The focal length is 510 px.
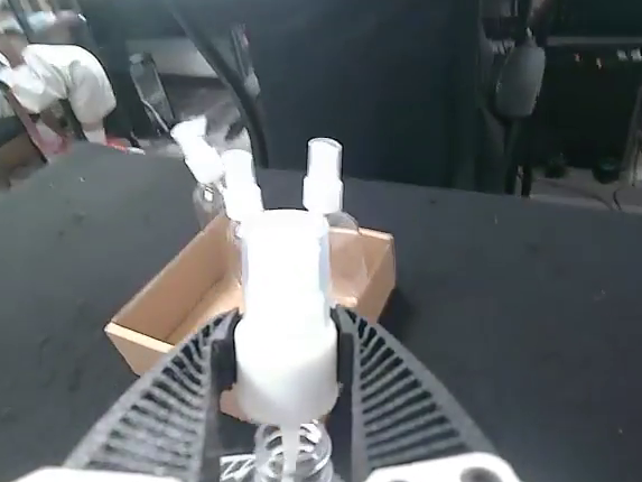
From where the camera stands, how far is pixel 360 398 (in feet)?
0.318

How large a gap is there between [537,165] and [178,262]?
4.505 feet

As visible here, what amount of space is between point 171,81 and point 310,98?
199.4cm

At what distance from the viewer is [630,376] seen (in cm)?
30.1

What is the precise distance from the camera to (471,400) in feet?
1.004

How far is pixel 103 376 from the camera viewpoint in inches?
14.41

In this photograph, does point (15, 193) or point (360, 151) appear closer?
point (15, 193)

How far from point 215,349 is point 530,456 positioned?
9.15 inches

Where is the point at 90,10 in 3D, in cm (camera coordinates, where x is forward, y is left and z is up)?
(201.3, 91.8, 91.6)

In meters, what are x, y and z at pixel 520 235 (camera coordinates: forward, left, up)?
(0.399, -0.156, 0.004)

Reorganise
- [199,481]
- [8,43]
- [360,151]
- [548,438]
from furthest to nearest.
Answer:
[8,43] > [360,151] > [548,438] > [199,481]

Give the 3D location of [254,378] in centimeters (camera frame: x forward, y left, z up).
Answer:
(11.6, 1.5, -3.1)

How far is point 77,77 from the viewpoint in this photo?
187.9 cm

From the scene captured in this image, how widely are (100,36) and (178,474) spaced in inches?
92.26

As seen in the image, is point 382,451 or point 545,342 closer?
point 382,451

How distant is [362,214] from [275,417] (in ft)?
1.125

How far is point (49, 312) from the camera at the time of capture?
16.81 inches

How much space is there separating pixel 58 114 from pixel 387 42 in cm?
174.5

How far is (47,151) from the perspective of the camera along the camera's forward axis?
1.976 metres

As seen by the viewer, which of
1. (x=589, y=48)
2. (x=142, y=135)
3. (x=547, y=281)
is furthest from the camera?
(x=142, y=135)

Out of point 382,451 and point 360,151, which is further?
point 360,151

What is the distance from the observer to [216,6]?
2.149ft

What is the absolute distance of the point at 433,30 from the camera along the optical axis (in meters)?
0.588
